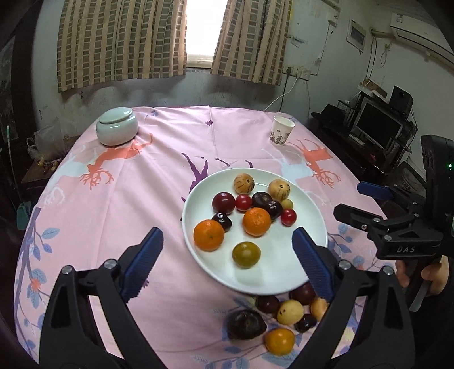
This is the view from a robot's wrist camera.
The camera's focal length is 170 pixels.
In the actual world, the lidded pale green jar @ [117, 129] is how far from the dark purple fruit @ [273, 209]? ~0.436 m
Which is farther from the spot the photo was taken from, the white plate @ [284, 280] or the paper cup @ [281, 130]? the paper cup
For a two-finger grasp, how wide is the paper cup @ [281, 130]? ~0.060 m
